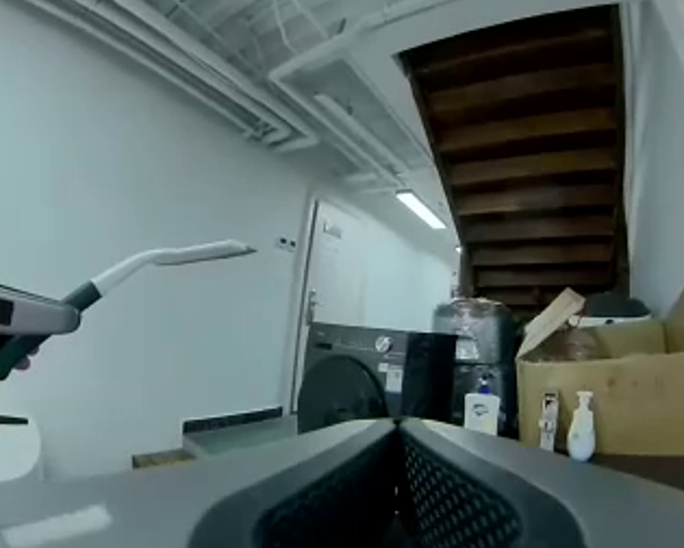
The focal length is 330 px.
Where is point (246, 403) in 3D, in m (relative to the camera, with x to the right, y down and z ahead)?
(-0.748, 0.980, 2.445)

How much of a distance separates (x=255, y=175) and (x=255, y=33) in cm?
104.3

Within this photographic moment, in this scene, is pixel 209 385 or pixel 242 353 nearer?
pixel 209 385

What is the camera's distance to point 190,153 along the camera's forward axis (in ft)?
7.022

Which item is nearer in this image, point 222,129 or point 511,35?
point 511,35

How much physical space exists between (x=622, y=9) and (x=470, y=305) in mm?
1903

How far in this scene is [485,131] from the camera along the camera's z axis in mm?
1856

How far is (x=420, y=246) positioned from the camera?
184.73 inches

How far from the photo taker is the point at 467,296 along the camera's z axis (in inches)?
102.89

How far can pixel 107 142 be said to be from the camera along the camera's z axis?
67.85 inches

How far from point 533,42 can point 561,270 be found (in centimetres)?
180.5

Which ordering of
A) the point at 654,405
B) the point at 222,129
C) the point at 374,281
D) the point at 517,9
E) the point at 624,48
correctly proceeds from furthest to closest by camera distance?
the point at 374,281 > the point at 222,129 > the point at 624,48 > the point at 517,9 > the point at 654,405

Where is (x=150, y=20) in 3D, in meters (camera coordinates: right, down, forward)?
(-1.039, -1.267, 1.360)

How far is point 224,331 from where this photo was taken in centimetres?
236.1

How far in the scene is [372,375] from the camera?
1.315 m

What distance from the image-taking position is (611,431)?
2.007 feet

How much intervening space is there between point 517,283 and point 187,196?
8.694ft

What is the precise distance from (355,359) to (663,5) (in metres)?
2.122

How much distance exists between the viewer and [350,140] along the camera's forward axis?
8.052ft

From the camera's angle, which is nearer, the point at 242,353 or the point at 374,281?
the point at 242,353

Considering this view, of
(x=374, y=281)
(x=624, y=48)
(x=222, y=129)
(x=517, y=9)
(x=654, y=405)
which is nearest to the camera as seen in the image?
(x=654, y=405)

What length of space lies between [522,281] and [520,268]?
116 millimetres

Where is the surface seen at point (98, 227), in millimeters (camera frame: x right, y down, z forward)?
(-1406, -253, 1724)
